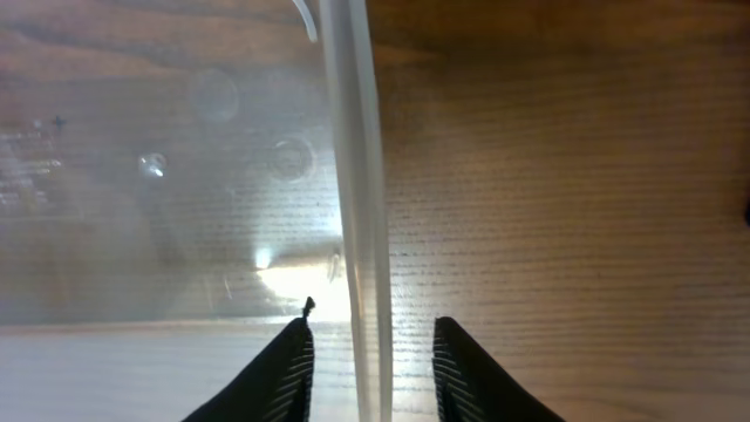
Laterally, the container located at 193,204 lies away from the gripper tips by 7.9 cm left.
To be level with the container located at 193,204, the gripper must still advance 8.1 cm.
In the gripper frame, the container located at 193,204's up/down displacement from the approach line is 0.3 cm up.
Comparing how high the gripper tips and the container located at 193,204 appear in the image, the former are lower.
